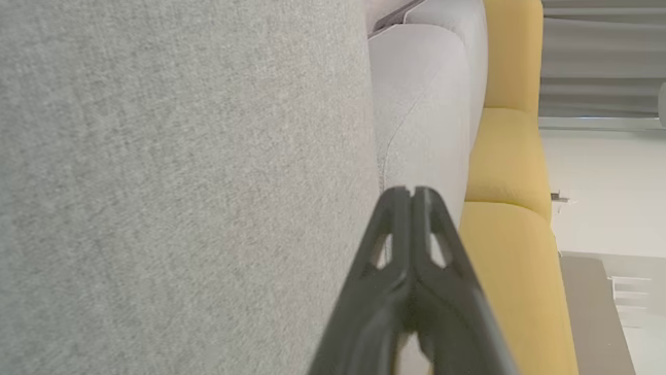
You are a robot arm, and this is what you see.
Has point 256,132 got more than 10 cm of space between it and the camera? yes
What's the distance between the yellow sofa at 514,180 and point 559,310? about 72 cm
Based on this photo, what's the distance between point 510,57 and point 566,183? about 76 cm
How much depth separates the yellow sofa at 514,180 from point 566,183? about 66 cm
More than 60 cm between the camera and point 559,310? yes
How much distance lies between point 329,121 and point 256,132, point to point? about 9 cm
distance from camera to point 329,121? about 30 cm
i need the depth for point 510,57 about 265 cm
